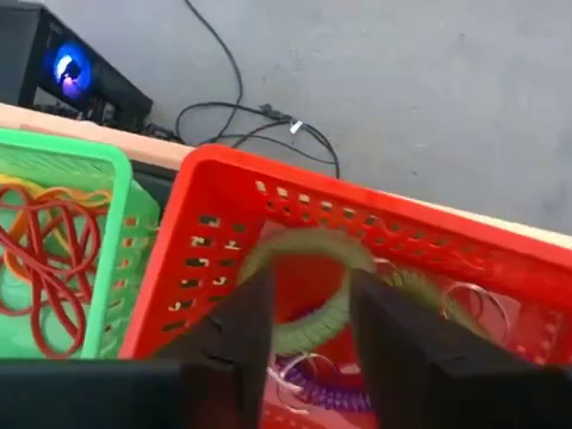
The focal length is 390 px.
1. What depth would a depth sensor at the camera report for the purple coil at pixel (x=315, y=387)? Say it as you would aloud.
Fifteen centimetres.
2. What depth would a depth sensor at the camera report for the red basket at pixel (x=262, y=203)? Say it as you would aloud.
Thirteen centimetres.
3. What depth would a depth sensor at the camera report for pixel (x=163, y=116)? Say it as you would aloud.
One hundred twenty centimetres.
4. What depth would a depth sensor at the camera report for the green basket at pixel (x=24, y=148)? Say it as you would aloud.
Eleven centimetres.
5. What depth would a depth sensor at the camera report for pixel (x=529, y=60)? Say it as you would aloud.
One hundred eleven centimetres.
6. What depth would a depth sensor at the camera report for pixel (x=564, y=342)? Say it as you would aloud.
Fourteen centimetres.
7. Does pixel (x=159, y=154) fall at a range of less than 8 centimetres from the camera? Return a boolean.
False
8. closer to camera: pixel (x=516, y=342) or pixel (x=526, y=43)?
Pixel (x=516, y=342).
